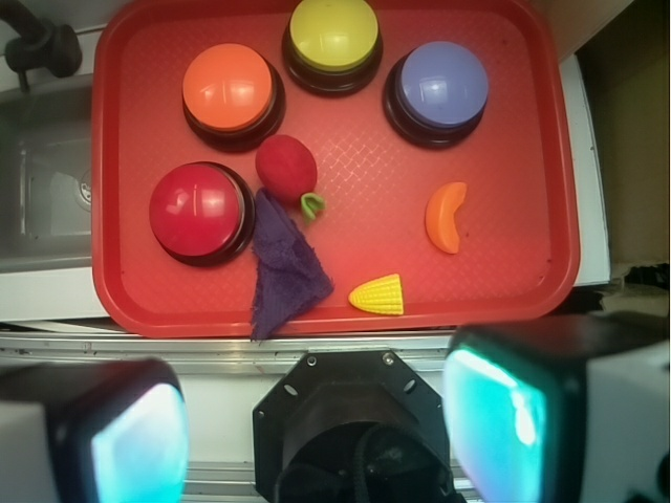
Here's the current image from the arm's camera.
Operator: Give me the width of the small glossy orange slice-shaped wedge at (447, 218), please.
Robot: 0.025 metres
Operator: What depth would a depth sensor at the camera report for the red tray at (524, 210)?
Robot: 0.300 metres
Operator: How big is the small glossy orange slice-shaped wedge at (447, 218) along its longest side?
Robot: 0.055 metres
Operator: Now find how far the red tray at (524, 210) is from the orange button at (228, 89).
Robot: 0.271 metres
